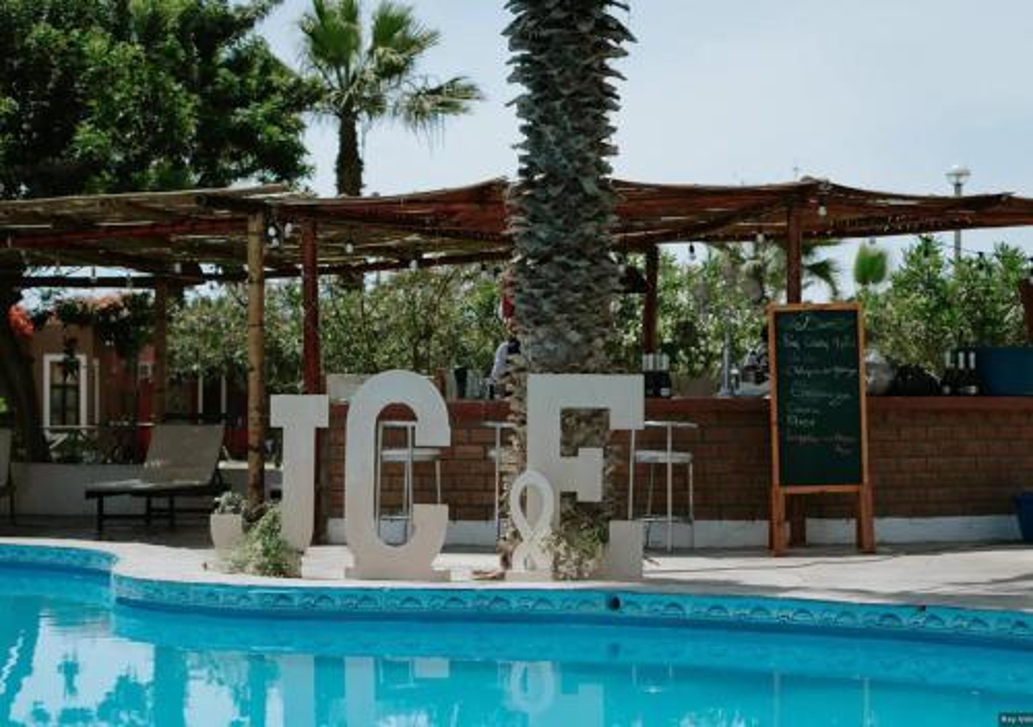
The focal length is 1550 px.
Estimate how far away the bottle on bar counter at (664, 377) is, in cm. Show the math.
Endpoints: (663, 352), (663, 398)
Real size ≈ 39.4 cm
Size in pixels = 398 - 352 = 46 px
Distance from the camera = focal length * real size / size in pixels = 1550 * 39.4 / 46 = 1327.6 cm
